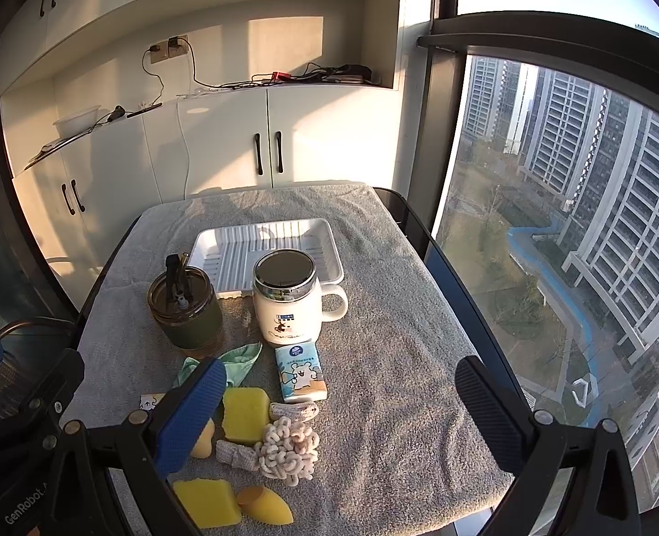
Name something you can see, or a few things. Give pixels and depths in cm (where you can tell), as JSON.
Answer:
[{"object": "large window", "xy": [566, 236]}, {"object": "scrubber", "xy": [289, 452], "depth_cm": 24.1}]

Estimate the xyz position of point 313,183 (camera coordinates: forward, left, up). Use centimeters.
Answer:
(85.4, 5.1, 26.7)

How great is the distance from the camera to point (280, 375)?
0.315 m

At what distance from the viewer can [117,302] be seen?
420 mm

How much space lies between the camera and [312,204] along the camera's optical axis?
26.98 inches

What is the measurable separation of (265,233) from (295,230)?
0.205ft

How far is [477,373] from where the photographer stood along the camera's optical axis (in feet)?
0.274

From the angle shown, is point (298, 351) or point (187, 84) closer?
point (298, 351)

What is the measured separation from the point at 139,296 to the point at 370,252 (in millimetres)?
457

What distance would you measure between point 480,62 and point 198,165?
37.65 inches

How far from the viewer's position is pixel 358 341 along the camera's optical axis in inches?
15.08

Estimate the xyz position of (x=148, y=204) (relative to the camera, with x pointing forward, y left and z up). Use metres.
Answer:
(0.774, 0.607, 0.216)

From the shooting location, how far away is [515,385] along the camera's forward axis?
318 millimetres

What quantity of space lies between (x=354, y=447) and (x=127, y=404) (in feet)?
1.035

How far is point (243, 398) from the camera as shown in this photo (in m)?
0.285

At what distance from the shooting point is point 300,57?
883 millimetres

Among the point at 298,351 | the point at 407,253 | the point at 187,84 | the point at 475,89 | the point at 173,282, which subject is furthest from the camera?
the point at 187,84

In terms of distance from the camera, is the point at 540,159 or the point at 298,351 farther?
the point at 540,159
